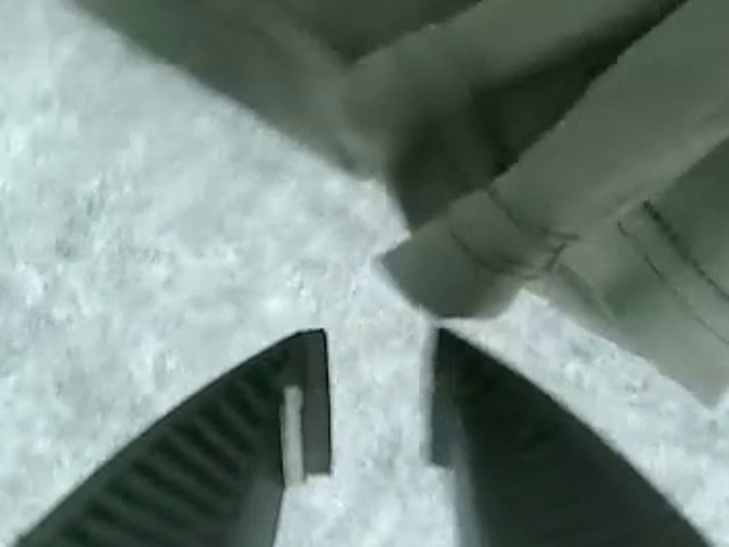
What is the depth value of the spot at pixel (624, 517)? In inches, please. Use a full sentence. The depth of the spot at pixel (624, 517) is 3.7 inches.
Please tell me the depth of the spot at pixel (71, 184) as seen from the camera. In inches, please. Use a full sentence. The depth of the spot at pixel (71, 184) is 6.9 inches.
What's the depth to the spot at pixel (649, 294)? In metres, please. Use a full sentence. In camera coordinates, the spot at pixel (649, 294) has a depth of 0.159 metres.
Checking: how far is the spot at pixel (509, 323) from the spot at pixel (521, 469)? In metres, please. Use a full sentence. The spot at pixel (509, 323) and the spot at pixel (521, 469) are 0.082 metres apart.
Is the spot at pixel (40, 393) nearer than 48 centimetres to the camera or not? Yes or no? Yes.
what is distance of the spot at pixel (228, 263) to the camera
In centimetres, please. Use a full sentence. The camera sees the spot at pixel (228, 263) at a depth of 18.0 centimetres.
